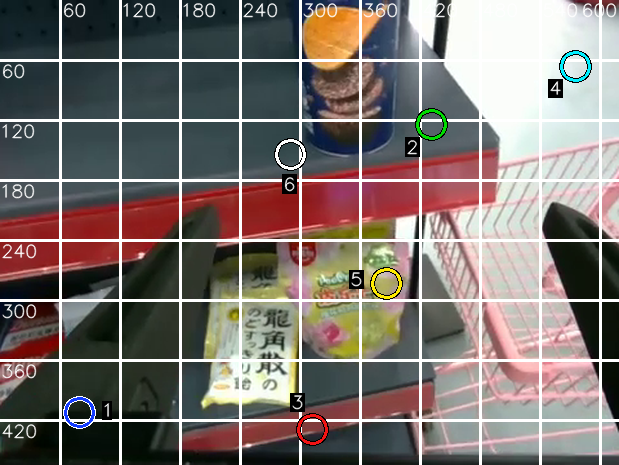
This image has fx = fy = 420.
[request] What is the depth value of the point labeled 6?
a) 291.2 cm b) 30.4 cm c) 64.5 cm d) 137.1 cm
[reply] b)
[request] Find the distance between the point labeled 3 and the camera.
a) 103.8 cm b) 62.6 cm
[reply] b)
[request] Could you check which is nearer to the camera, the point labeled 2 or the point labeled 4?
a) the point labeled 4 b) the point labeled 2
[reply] b)
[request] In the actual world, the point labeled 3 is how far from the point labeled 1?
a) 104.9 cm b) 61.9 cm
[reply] b)
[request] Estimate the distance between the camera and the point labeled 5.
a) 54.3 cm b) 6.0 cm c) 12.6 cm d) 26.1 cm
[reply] a)
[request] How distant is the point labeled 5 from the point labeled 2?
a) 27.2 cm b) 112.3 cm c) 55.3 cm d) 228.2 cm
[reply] a)
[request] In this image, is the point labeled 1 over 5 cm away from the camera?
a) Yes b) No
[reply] a)
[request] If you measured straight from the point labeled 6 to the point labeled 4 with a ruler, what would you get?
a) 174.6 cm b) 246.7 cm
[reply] b)
